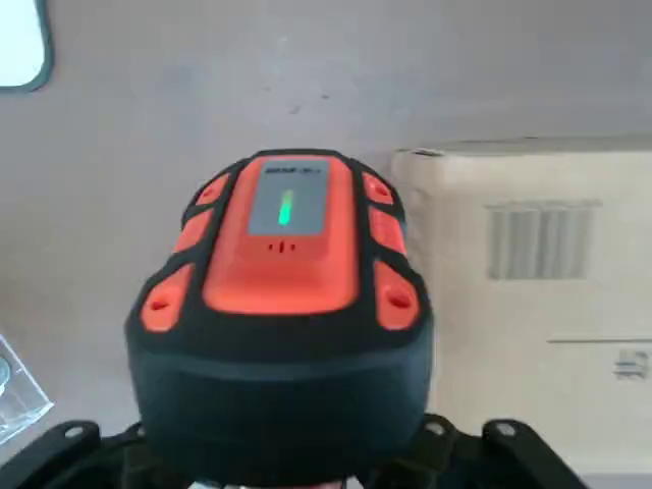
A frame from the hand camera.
Query: the point at (491,72) further than 0.9 m from cam
Result: no
Query: Is the separation between the point at (67,431) and the camera under 0.2 m?
Result: yes
Query: What distance is the point at (634,270) from the camera at in m? Just the number.
Result: 0.212
Query: How far away does the point at (75,303) sit from the point where this was shot in m? Just the number.
Result: 0.492
